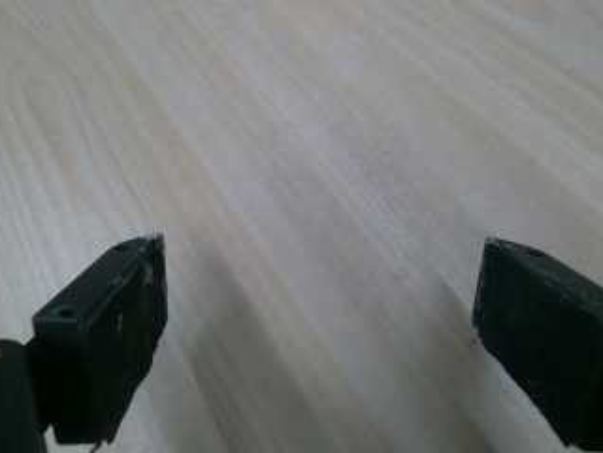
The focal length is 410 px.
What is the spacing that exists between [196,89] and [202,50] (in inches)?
0.72

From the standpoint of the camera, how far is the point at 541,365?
0.08 metres

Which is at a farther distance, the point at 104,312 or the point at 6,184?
the point at 6,184

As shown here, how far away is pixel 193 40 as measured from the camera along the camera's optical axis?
153 millimetres

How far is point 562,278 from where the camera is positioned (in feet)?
0.24

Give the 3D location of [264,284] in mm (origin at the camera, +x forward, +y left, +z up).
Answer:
(118, 11, -17)

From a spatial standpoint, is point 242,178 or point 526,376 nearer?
point 526,376

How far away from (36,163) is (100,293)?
9.5 centimetres

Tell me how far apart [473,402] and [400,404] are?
0.02 meters

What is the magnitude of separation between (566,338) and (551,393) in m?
0.01

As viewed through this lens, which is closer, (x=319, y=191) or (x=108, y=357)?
(x=108, y=357)

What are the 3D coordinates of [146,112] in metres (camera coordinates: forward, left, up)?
(0.142, 0.055, 0.041)

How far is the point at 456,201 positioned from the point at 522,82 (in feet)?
0.17

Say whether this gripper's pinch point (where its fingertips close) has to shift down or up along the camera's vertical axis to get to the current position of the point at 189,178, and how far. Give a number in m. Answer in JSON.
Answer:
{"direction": "up", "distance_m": 0.024}

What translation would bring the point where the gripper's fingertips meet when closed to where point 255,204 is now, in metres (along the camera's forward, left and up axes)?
(0.015, 0.017, 0.015)

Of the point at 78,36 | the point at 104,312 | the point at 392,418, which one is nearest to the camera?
the point at 104,312

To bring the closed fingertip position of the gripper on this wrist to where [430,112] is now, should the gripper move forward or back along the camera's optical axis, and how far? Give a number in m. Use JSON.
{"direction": "forward", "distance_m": 0.026}

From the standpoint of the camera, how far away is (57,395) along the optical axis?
0.207ft

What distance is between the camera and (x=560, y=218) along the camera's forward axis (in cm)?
12.4

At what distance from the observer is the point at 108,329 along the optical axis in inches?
2.62

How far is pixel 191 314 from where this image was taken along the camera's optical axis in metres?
0.12

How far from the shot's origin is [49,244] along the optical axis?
12.5 cm

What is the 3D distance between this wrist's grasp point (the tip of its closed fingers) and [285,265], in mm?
11

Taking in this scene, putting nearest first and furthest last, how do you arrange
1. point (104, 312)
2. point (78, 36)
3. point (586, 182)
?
point (104, 312)
point (586, 182)
point (78, 36)

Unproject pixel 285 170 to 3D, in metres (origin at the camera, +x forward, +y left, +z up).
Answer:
(0.132, 0.005, 0.018)

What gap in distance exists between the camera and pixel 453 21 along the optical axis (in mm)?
153

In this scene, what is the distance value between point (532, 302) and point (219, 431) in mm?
80
